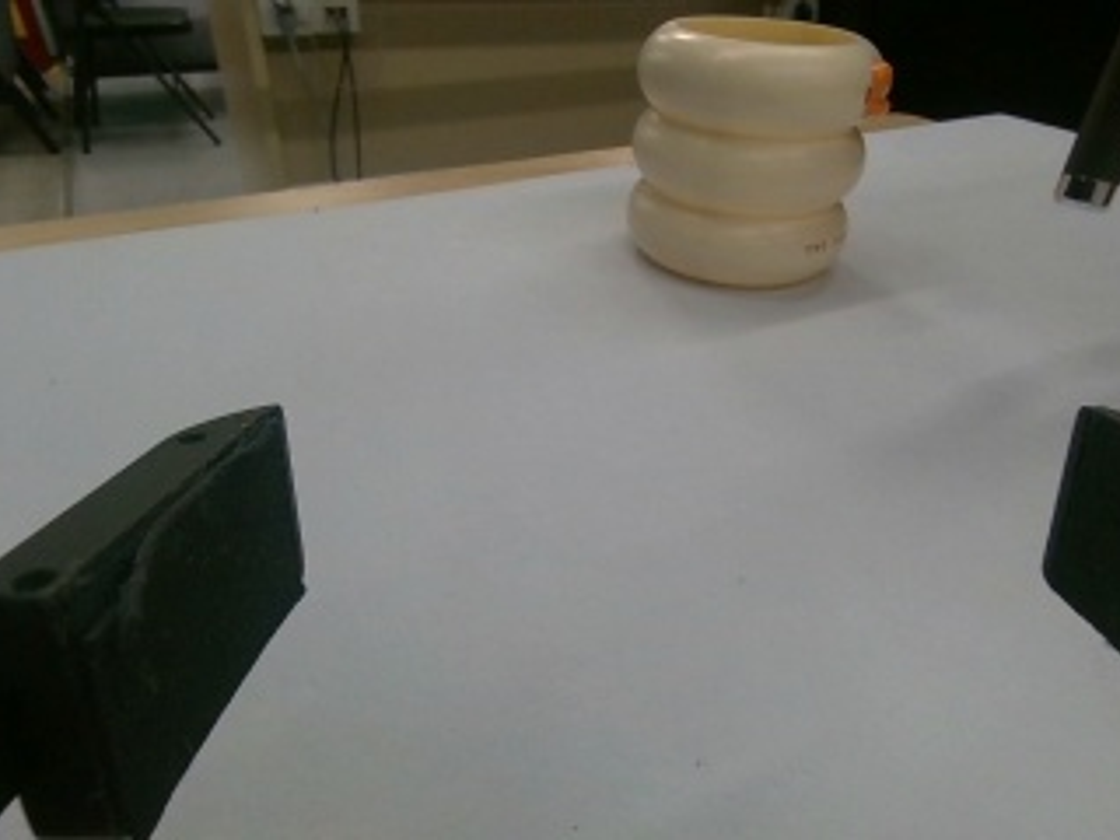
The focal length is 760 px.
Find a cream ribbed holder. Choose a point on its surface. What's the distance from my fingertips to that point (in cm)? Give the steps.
Where the fingertips would meet: pixel (659, 434), depth ≈ 11.2 cm
Cream ribbed holder: pixel (764, 85), depth ≈ 28.7 cm
Forward = object depth − fingertip depth = 28.7 − 11.2 = 17.5 cm
Right of the fingertips ≈ 5.6 cm
Down from the fingertips ≈ -12.9 cm
Straight-line distance = √(forward² + right² + down²) = √(17.5² + 5.6² + (-12.9)²) = 22.5 cm
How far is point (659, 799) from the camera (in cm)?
14.8
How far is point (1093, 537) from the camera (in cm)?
8.7
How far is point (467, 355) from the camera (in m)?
0.282
